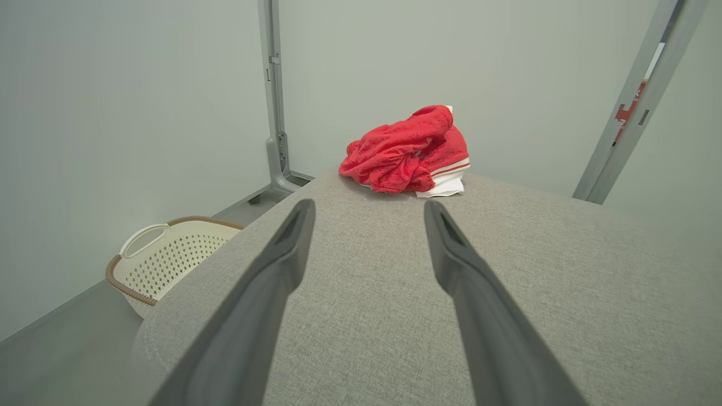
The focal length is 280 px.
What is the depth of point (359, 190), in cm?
43.2
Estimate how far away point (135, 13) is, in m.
0.499
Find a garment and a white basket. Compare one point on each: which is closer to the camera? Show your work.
Garment: pixel (412, 150), depth ≈ 39.1 cm
White basket: pixel (146, 271), depth ≈ 62.2 cm
Depths: 39.1 < 62.2
Closer to the camera: garment
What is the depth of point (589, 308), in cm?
25.2
